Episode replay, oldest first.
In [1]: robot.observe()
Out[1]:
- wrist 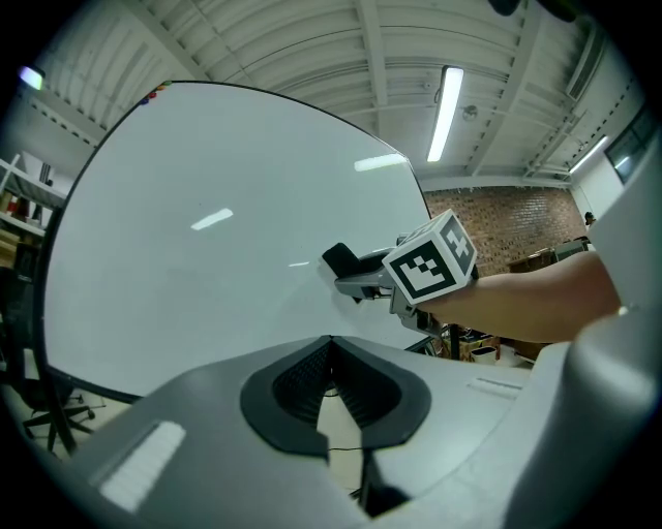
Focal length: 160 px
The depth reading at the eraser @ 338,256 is 27.6cm.
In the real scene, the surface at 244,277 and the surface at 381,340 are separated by 32.2cm, point to point.
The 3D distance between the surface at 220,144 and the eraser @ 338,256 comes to 37.4cm.
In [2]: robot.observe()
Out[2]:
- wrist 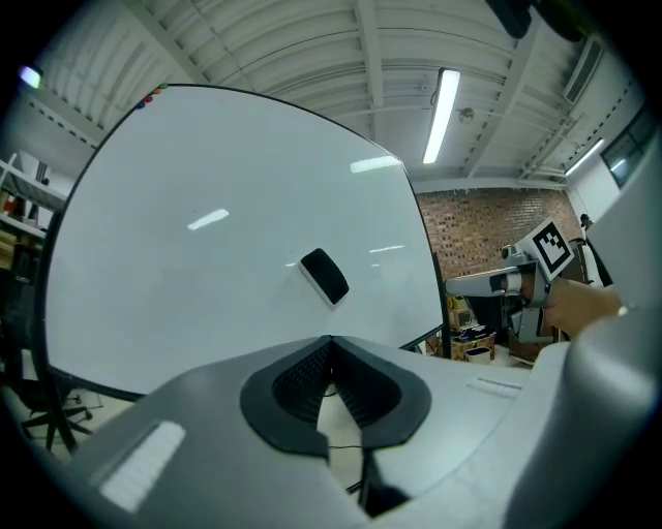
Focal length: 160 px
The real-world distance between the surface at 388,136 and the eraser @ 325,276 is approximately 278.2cm.
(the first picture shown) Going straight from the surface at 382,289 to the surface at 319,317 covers 13.7cm.
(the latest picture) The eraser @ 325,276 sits 30.2cm from the camera.
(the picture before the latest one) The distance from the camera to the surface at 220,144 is 26.3cm.
